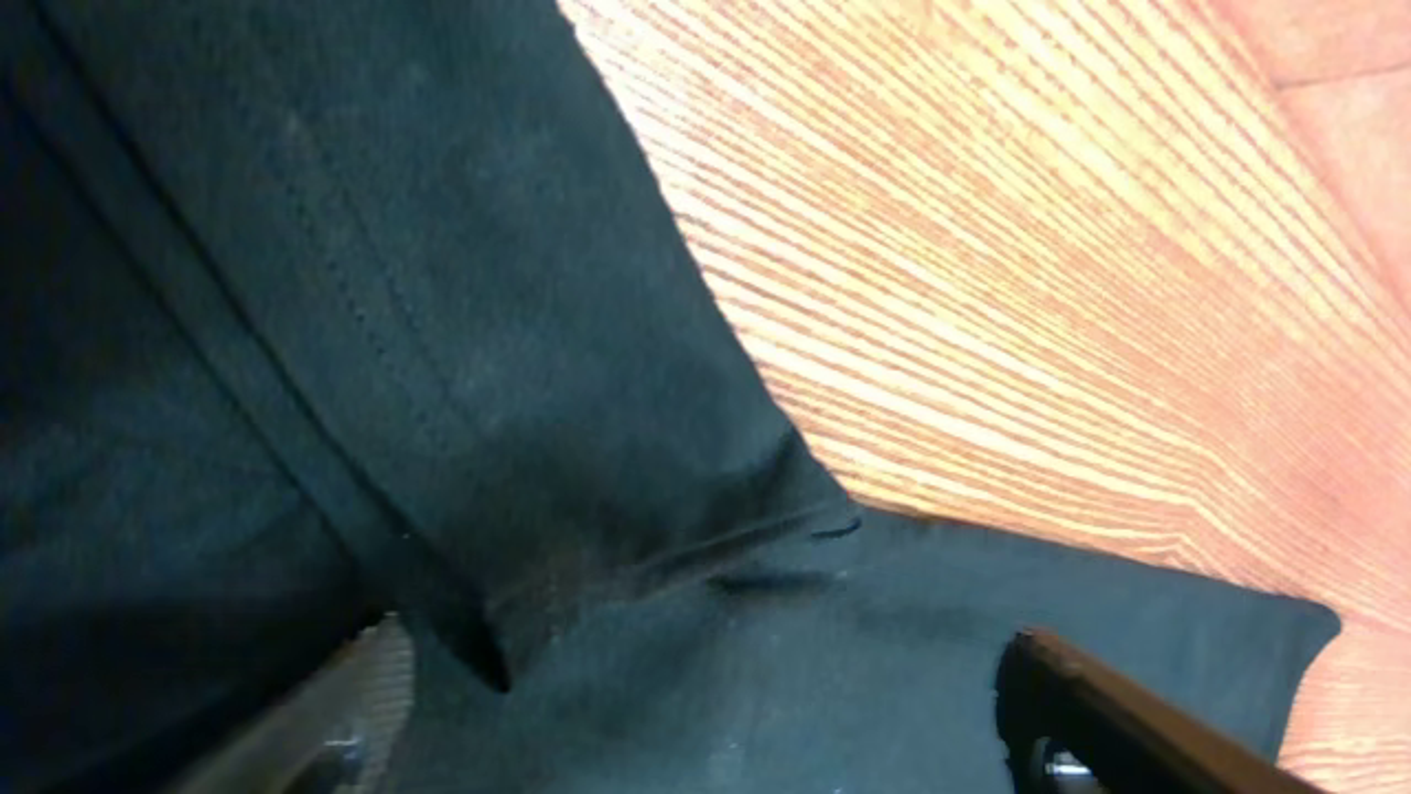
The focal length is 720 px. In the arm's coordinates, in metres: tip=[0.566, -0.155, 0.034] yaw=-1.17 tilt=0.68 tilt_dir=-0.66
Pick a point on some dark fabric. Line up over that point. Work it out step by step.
Dark fabric: at (384, 389)
Going straight down, the gripper lands at: (579, 565)
Error right in the picture ≈ -0.030 m
Error up in the picture ≈ 0.032 m
Picture right, in the arm's axes = (cos(yaw), sin(yaw)) = (cos(-1.17), sin(-1.17)) = (0.390, -0.921)
Picture up, in the arm's axes = (-sin(yaw), cos(yaw)) = (0.921, 0.390)
Move = error right × picture right + error up × picture up = -0.030 × (0.390, -0.921) + 0.032 × (0.921, 0.390) = (0.018, 0.040) m
Target = tip + move = (0.566, -0.155) + (0.018, 0.040) = (0.584, -0.115) m
Length of the move = √(0.018² + 0.040²) = 0.044 m
Lined up already (within 0.02 m)? 0.044 ≥ 0.02, so no
